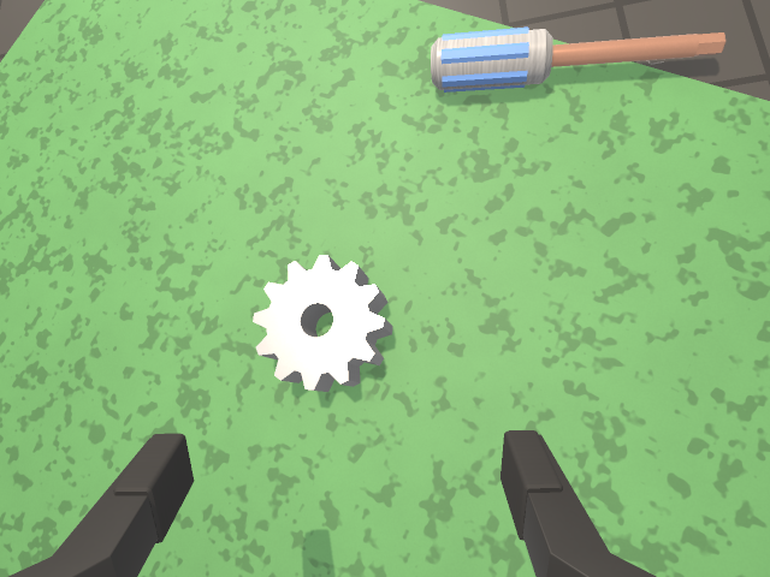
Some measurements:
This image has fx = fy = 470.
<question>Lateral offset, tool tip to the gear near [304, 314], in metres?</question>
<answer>left 0.024 metres</answer>
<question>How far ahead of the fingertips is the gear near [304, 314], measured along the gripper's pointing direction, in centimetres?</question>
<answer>about 9.2 centimetres</answer>
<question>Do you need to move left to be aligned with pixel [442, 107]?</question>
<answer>no</answer>
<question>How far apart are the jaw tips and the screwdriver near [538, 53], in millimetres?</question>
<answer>about 179 millimetres</answer>
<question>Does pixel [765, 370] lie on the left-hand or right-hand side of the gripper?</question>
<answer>right</answer>
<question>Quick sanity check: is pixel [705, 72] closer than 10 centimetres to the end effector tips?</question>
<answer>no</answer>
